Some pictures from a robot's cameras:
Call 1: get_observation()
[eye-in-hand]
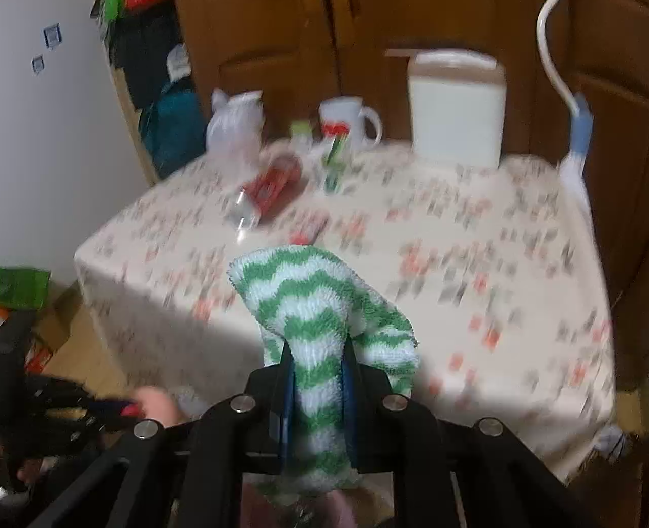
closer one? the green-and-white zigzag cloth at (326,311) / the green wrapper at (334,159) The green-and-white zigzag cloth
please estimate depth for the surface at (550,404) 17 cm
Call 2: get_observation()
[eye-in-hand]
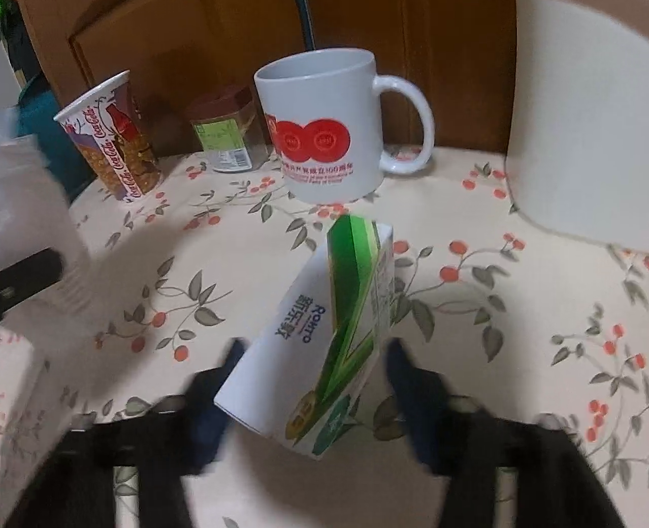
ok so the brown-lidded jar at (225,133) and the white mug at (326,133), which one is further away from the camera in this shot The brown-lidded jar
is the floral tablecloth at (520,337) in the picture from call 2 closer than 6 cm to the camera No
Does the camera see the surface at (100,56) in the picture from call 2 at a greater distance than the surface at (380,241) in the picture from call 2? Yes
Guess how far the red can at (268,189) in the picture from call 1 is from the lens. 39 cm
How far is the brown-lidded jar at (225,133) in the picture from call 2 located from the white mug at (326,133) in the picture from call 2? 11 cm
